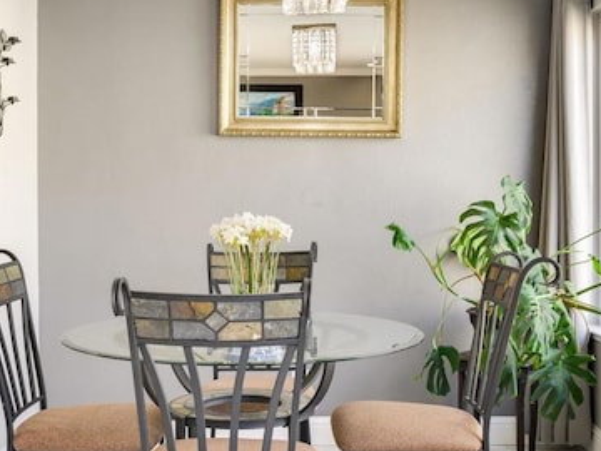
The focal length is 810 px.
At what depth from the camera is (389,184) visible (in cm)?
399

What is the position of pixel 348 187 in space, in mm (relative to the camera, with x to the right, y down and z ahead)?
(234, -185, 3993)

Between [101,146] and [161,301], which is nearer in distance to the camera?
[161,301]

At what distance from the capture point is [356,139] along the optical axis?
3982 millimetres

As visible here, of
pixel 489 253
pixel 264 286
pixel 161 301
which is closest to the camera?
pixel 161 301

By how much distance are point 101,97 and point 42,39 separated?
0.40 meters

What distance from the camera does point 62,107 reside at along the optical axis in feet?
13.1

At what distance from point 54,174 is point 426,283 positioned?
75.0 inches

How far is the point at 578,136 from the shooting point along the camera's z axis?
12.2 ft

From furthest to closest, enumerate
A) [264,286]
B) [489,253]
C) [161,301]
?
[489,253] > [264,286] > [161,301]

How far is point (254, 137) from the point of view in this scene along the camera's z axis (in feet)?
13.0

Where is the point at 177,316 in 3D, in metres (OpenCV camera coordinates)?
(-0.29, 0.21, 1.89)

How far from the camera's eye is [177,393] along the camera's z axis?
13.1 feet

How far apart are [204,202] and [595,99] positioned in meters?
1.92

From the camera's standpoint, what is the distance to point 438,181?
3990 mm

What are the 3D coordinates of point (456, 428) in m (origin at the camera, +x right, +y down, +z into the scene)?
(0.47, 0.61, 2.44)

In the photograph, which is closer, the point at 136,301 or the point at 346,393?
the point at 136,301

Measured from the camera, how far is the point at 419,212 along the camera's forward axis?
3988mm

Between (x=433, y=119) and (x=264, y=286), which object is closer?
(x=264, y=286)

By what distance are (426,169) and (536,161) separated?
0.54 m

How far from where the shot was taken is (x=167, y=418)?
76.9 inches

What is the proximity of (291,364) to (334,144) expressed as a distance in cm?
216

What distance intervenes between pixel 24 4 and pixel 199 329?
2524 mm
